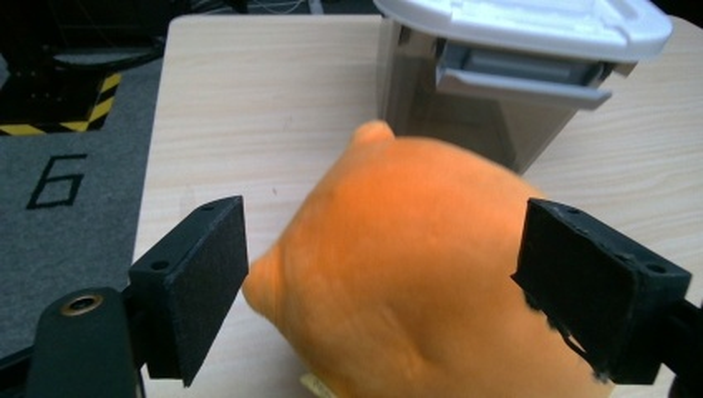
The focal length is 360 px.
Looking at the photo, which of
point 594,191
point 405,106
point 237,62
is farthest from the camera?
point 237,62

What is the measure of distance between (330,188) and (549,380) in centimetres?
10.0

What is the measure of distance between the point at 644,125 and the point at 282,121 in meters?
0.38

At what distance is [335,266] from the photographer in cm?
13.0

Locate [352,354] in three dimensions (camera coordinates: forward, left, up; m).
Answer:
(0.126, 0.000, -0.054)

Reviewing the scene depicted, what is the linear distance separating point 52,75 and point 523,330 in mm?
1610

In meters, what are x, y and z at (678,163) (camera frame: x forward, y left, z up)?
(0.341, -0.313, 0.034)

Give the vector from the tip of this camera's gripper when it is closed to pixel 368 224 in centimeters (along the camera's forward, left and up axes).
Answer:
(1.8, 0.3, -0.2)

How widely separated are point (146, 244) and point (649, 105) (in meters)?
0.52

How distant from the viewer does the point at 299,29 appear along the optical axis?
440 millimetres

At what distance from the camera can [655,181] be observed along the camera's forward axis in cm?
32.0

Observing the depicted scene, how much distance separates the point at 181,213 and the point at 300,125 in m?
0.13

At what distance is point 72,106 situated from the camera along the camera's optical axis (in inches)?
48.45

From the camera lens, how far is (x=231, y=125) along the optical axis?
0.31 m

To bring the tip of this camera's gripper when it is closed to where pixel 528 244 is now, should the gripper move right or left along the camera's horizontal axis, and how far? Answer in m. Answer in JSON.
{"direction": "right", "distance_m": 0.036}

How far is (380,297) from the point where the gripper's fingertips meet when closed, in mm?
29

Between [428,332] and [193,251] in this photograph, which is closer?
[193,251]

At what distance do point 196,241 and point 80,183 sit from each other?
1235 millimetres

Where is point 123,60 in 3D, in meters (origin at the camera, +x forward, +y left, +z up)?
(1.429, 0.912, 0.556)

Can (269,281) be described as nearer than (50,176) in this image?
Yes

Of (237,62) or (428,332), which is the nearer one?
(428,332)

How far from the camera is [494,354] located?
11.4 cm

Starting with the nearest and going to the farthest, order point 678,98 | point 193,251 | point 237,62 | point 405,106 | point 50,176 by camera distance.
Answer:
point 193,251, point 405,106, point 237,62, point 678,98, point 50,176

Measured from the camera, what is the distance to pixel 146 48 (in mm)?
1526

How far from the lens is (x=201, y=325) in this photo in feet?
0.24

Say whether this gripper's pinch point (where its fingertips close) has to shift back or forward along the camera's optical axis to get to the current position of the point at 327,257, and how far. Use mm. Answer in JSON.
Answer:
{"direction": "forward", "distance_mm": 19}

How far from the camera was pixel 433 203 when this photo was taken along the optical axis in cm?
13.0
